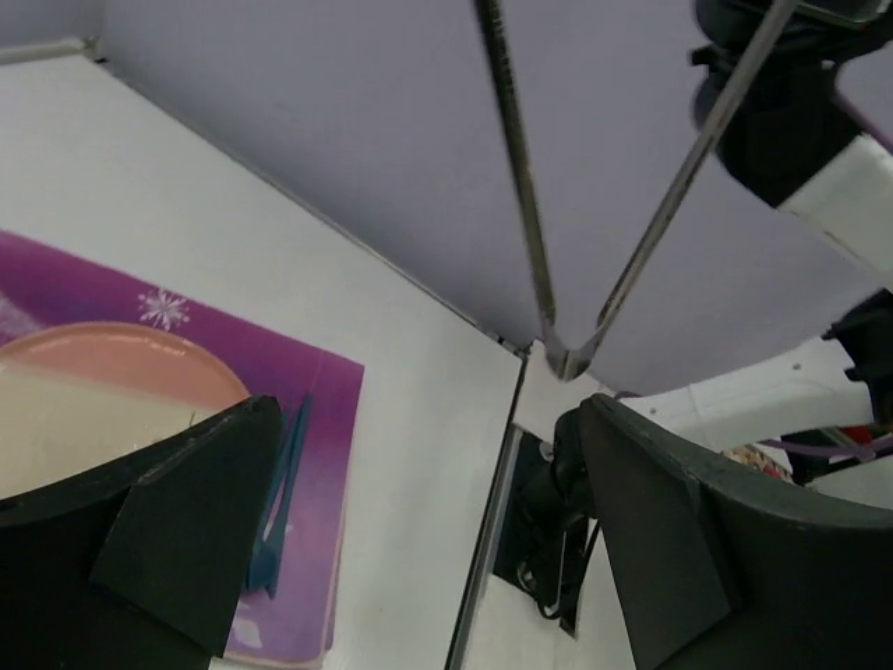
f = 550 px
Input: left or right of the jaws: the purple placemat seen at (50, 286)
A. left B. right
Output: A
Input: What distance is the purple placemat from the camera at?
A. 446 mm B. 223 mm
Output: A
